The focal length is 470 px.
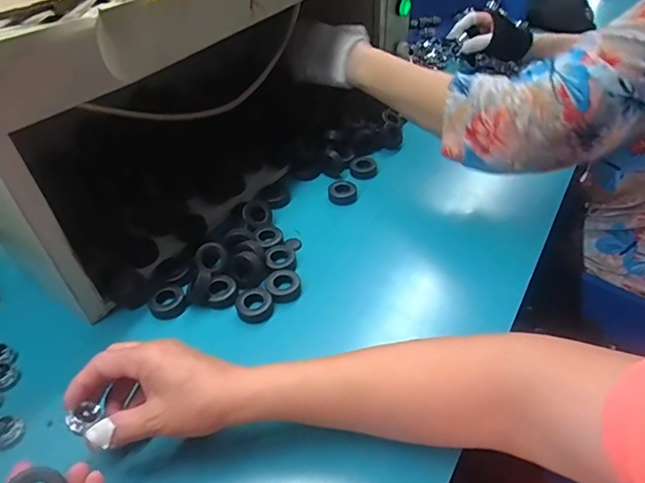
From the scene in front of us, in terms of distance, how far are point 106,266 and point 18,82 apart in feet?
0.67

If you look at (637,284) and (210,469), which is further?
(637,284)

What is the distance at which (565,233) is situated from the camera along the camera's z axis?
29.33 inches

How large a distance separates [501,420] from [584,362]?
0.07m

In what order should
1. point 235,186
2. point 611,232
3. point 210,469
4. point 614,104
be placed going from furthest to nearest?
point 611,232 → point 235,186 → point 614,104 → point 210,469

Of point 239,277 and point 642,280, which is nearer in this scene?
point 239,277

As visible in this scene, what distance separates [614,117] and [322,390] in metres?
0.42

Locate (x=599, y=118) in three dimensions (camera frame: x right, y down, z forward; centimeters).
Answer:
(29.7, -13.2, 50.3)

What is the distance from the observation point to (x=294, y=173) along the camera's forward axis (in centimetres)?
67.4

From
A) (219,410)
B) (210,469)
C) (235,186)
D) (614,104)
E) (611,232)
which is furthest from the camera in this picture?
(611,232)

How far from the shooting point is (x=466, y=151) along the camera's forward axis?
0.54 meters

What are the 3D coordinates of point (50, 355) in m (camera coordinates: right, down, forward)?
(-0.268, 0.112, 0.463)

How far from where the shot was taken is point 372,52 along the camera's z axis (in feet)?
2.12

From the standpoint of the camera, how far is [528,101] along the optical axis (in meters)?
0.50

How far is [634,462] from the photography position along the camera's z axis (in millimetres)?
242

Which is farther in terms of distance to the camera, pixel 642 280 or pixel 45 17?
pixel 642 280

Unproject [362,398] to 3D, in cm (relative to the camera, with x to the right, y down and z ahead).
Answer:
(2.9, 11.4, 33.9)

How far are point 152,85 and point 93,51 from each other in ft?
1.32

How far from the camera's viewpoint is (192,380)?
0.34m

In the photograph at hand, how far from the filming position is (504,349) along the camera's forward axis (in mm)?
312

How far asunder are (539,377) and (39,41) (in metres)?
0.42

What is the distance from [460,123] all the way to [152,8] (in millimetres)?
337

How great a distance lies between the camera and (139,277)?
0.50m
